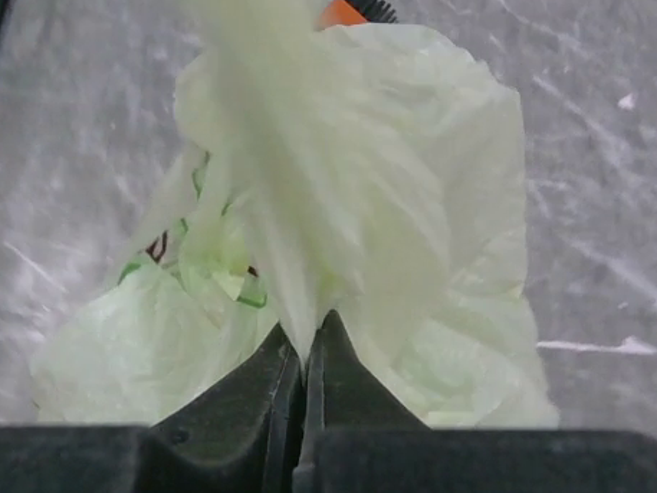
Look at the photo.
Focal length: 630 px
Verify: the spot at pixel x=173, y=6 has smaller depth from the camera than the spot at pixel x=288, y=408.
No.
what is distance between the spot at pixel x=15, y=203 and the spot at pixel x=578, y=308
35.3 cm.
Find the depth of the spot at pixel x=578, y=308.
38.6 cm.
